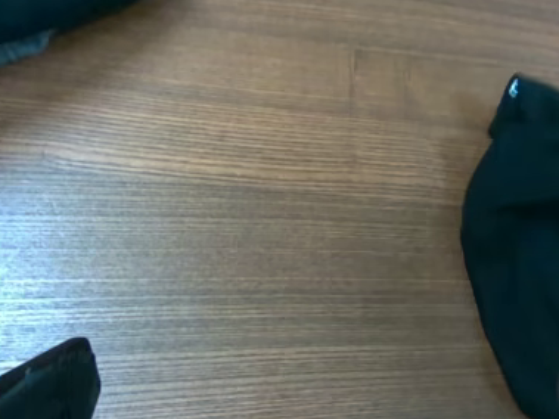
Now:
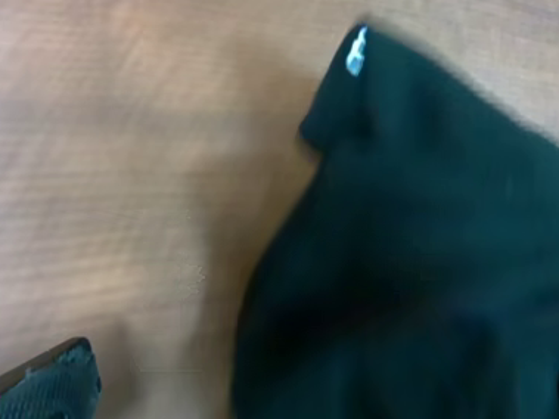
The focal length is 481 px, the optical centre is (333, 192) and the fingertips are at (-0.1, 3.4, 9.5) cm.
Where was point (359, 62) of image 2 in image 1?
[515, 93]
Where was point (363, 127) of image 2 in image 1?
[519, 119]
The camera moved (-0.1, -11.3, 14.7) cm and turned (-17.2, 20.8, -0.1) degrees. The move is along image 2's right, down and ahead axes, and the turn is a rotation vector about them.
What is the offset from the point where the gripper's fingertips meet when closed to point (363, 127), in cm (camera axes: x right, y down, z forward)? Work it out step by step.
In image 1: (519, 119)
Lens distortion: small
Without the rotation = (519, 119) rotated by (17.2, -20.8, 0.1) degrees = (343, -31)
Parallax in y = -31 − 127 = -158 px
Pixels from centre = -31 − 192 = -223 px
Depth = (focal length × move down − pixels from centre × move ahead) ÷ parallax = (481 × (-11.3) − (-223) × 14.7) ÷ (-158) = (-5435.3 − (-3278.1)) ÷ (-158) = -2157.2 ÷ (-158) = 13.7 cm
Right of the camera = (x − centre x) × depth ÷ focal length = (363 − 333) × 13.7 ÷ 481 = 0.9 cm
Down from the camera = (y − centre y) × depth ÷ focal length = (127 − 192) × 13.7 ÷ 481 = -1.9 cm
From the fingertips = (right, down, depth) − fingertips = (0.9, -1.9, 13.7) − (-0.1, 3.4, 9.5) = (1.0, -5.3, 4.2) cm
If I closed now, would that point be between the fingertips? no
